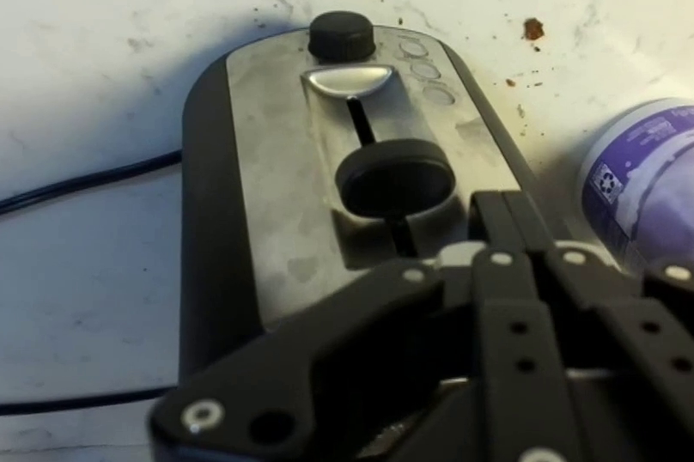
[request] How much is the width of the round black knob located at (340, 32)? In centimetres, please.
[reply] roughly 2.7cm
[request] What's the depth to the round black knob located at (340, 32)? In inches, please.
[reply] Somewhere near 10.2in.
